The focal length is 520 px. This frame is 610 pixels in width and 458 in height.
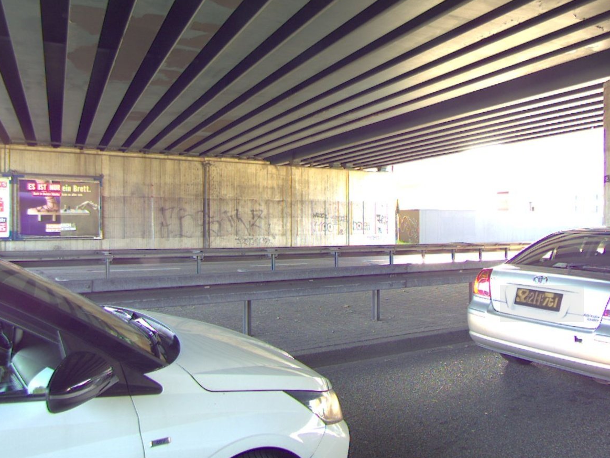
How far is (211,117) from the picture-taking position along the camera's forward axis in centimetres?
1909

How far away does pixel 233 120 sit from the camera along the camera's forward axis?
68.8 ft

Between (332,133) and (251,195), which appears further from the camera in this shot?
(251,195)

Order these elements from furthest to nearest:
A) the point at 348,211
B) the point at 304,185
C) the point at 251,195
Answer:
the point at 348,211
the point at 304,185
the point at 251,195

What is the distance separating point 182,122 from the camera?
1982 cm

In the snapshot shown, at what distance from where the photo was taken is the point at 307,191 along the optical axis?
3112 cm

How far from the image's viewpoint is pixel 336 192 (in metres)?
32.3

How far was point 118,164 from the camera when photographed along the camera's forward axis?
24576 millimetres

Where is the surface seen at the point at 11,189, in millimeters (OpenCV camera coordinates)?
(-13009, -1704, 21899)

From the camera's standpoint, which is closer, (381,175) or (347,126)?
(347,126)

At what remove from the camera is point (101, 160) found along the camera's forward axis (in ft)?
79.4

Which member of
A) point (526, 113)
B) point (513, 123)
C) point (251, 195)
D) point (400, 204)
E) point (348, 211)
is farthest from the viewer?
point (400, 204)

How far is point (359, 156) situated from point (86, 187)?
15952 millimetres

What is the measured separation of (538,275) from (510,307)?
1.24 ft

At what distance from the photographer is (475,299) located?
202 inches

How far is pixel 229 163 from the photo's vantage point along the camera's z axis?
28.0 m

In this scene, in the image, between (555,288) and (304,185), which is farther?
(304,185)

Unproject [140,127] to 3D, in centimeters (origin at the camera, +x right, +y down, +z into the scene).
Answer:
(-761, -451, 2326)

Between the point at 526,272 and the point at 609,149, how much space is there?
1017cm

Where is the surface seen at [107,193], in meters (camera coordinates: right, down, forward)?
(-9.60, -1.64, 24.32)

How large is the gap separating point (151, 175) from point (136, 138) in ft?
8.08

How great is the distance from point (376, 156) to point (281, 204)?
6637 millimetres

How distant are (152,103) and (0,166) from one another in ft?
25.4
